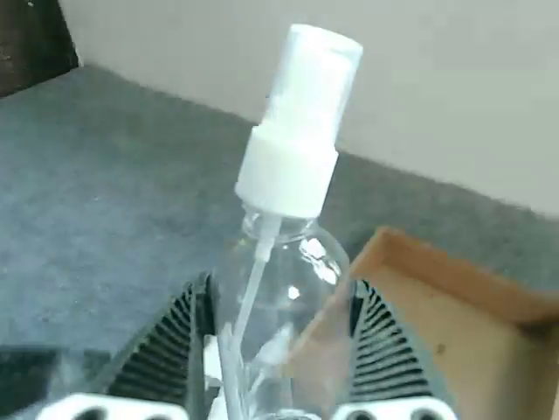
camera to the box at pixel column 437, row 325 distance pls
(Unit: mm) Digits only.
314
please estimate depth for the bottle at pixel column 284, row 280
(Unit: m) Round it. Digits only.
0.10
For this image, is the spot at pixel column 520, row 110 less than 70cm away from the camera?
yes
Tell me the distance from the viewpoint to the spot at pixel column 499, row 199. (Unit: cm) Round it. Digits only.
42
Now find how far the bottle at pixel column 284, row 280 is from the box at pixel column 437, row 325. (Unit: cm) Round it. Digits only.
25
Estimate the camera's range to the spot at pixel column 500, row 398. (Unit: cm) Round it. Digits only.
27
